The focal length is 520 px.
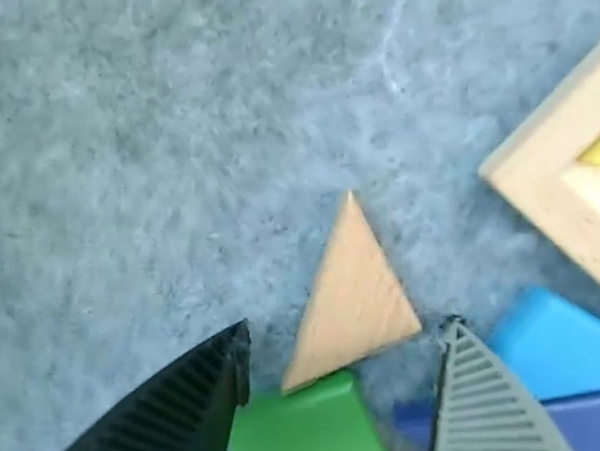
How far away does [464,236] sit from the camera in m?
0.113

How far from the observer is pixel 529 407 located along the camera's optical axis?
89 mm

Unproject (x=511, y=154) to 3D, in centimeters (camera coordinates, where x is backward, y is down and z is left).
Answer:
(-9.9, -1.3, -3.9)

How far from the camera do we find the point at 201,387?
99 mm

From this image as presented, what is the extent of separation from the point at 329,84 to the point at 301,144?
13mm

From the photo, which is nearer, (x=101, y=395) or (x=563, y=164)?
(x=563, y=164)

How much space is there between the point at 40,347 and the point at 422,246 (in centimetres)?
9.5

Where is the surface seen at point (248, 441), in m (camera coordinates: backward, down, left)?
(-0.123, 0.052, 0.012)

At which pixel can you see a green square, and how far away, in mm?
[309,446], 122 mm

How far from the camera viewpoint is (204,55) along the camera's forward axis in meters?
0.103

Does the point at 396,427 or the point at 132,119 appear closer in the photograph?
the point at 132,119

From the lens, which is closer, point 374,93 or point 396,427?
point 374,93

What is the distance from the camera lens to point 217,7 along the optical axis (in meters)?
0.100

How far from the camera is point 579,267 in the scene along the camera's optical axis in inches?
4.51

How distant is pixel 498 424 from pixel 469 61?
6.6 centimetres

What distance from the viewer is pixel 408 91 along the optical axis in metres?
0.104

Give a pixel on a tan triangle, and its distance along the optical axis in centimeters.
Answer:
(355,295), 11.3 centimeters

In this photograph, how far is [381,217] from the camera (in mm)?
112

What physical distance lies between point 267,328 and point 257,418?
0.83 inches
